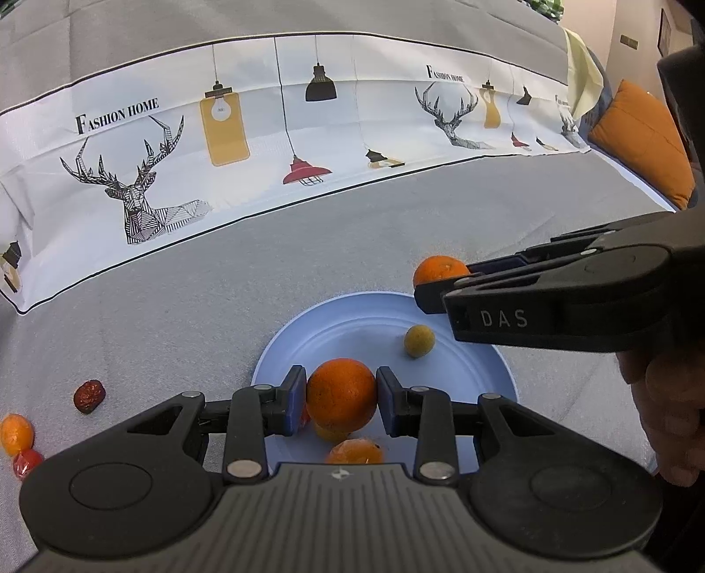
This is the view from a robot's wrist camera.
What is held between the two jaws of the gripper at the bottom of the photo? A round orange fruit
What's the minimum gripper opening that fits around the small yellow-green fruit at pixel x=420, y=340? Tell me briefly. Something like 2.7 centimetres.
Report the depth value at the dark red date at pixel x=89, y=396. Tell me briefly. The depth is 19.7 centimetres.
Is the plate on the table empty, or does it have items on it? The plate has items on it.
Which is further off, the wrapped orange at pixel x=355, y=452 or the light blue plate at pixel x=384, y=318? Tell me briefly. the light blue plate
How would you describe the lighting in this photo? Bright and fairly even
